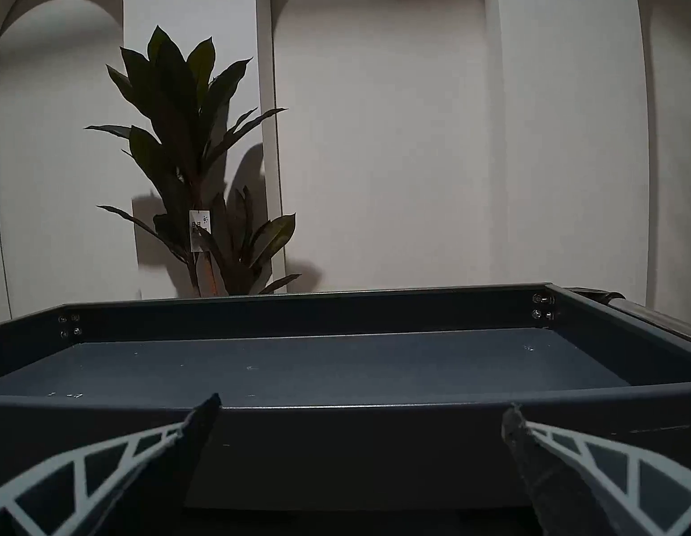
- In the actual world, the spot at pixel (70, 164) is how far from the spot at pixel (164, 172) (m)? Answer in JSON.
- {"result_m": 0.76}
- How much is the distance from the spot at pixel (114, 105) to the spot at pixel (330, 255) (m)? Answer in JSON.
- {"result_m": 1.03}
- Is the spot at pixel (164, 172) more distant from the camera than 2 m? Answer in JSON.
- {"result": false}
